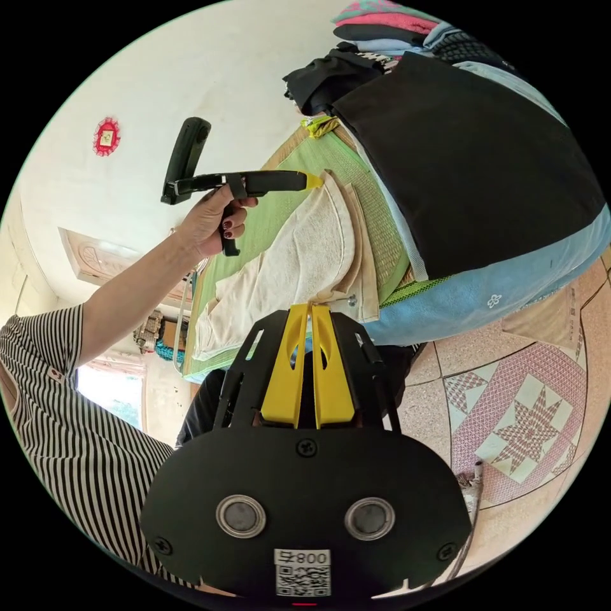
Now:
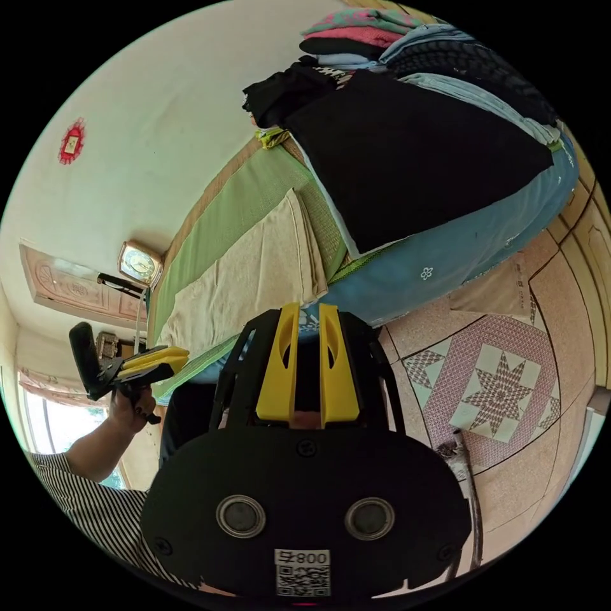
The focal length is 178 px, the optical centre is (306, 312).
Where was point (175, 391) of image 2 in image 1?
[209, 373]
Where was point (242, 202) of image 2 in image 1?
[290, 193]
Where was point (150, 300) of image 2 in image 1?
[196, 283]
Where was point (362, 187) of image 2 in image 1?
[435, 190]
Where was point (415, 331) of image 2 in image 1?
[463, 349]
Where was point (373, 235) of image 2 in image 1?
[448, 258]
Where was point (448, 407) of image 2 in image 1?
[478, 435]
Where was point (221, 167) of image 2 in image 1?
[270, 155]
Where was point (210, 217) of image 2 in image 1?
[258, 207]
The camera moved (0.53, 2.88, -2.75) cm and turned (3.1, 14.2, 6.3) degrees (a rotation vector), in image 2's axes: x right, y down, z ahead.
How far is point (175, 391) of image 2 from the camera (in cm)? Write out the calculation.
Match in image 1: (209, 373)
Lens distortion: too large to triangulate
Estimated depth ≈ 42.3 cm
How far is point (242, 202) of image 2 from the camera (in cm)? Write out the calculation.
Match in image 1: (290, 193)
Lens distortion: too large to triangulate
Estimated depth ≈ 43.4 cm
